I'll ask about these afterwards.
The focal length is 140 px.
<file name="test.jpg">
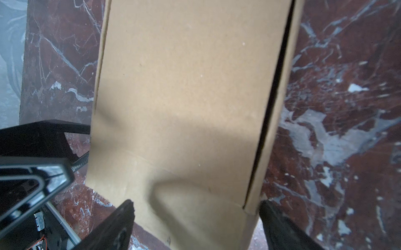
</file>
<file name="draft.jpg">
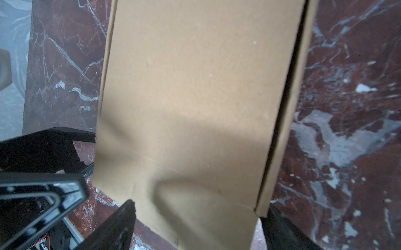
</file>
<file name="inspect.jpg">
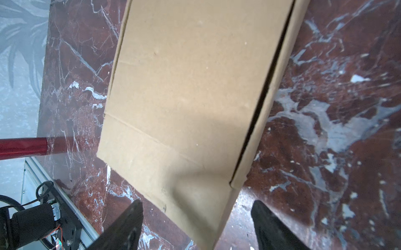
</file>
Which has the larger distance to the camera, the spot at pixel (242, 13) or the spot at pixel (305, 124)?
the spot at pixel (305, 124)
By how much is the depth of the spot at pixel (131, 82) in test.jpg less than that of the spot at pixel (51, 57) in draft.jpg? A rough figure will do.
20 cm
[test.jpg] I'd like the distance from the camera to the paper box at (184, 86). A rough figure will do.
about 9 cm
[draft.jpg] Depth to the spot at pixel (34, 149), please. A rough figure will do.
about 14 cm
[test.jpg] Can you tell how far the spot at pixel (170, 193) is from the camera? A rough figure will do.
about 10 cm
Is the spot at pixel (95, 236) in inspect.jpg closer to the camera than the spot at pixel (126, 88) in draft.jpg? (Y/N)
N
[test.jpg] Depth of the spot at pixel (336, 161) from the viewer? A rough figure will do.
about 10 cm
